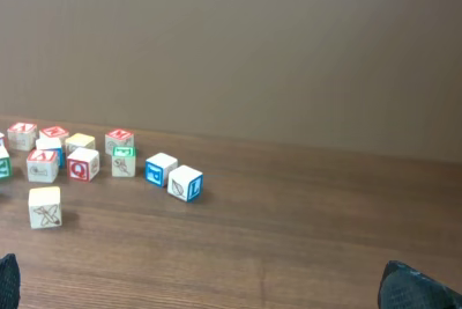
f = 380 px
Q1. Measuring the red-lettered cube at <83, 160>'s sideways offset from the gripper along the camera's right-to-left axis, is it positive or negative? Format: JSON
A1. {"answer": "positive"}

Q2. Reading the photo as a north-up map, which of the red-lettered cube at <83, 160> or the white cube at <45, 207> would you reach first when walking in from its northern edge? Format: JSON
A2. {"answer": "the red-lettered cube"}

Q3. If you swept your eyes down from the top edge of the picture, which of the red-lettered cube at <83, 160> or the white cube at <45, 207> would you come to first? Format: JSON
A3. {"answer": "the red-lettered cube"}

